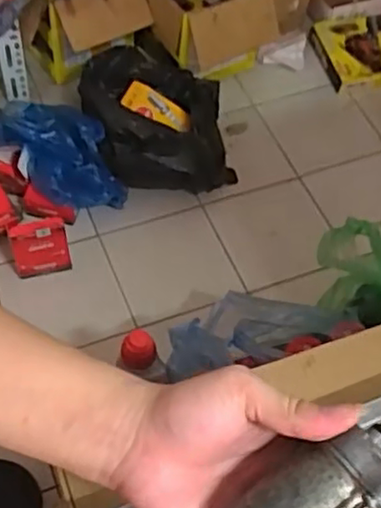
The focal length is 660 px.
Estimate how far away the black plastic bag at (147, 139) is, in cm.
122.4
